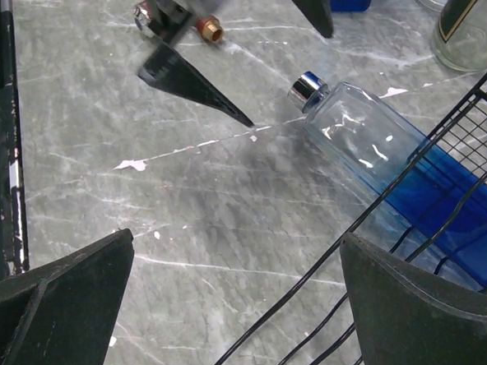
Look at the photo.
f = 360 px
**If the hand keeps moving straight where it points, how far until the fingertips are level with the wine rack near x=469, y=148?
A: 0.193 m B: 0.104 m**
A

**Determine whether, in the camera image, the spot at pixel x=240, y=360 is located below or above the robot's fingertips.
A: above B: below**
B

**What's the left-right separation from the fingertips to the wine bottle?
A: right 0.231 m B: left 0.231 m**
A

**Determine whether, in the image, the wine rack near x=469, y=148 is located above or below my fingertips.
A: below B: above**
B

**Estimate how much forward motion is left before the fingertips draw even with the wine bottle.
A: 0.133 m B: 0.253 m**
B

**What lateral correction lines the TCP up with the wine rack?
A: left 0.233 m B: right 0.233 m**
B

